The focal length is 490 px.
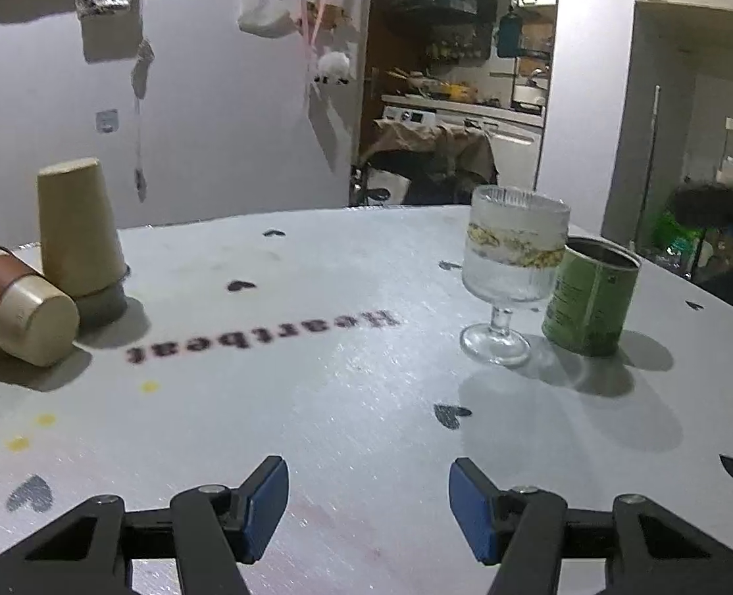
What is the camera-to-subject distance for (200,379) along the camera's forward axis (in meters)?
0.306

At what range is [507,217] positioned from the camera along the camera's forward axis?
12.03 inches

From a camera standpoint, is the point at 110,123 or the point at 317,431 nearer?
the point at 317,431

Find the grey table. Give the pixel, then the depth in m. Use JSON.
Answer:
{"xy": [344, 400], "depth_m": 0.297}

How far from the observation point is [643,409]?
305 mm

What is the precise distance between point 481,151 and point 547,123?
75.2cm

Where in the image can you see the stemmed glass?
[513, 285]

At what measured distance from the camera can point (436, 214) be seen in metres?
0.752

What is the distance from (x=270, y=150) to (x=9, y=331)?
3.362 ft

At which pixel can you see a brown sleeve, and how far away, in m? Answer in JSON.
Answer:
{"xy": [4, 274], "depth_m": 0.285}

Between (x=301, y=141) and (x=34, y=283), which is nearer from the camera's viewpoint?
(x=34, y=283)

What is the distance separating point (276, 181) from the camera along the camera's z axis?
125.1cm

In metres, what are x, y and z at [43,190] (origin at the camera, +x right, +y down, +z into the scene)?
(-0.244, -0.088, 0.311)

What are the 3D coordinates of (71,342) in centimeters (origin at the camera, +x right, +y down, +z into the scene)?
(-21.7, 2.8, 31.4)

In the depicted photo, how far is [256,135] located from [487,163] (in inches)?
27.20

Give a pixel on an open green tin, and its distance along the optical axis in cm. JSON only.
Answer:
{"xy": [592, 298], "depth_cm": 35.5}

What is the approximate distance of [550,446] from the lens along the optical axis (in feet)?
0.873

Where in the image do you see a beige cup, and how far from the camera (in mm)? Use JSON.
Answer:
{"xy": [79, 236], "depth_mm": 331}

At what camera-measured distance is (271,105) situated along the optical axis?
45.85 inches

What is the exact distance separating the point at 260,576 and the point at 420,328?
0.253m

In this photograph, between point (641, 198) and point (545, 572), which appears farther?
point (641, 198)

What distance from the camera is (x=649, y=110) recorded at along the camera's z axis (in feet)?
5.260
